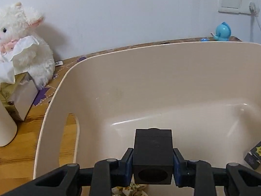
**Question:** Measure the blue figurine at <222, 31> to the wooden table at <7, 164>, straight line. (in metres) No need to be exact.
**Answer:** around 0.60 metres

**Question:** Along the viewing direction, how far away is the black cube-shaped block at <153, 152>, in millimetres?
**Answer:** around 135 millimetres

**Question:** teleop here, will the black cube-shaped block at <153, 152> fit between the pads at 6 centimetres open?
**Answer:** yes

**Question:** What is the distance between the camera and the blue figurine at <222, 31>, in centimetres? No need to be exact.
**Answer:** around 46 centimetres

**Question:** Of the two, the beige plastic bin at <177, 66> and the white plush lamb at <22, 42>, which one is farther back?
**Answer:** the white plush lamb

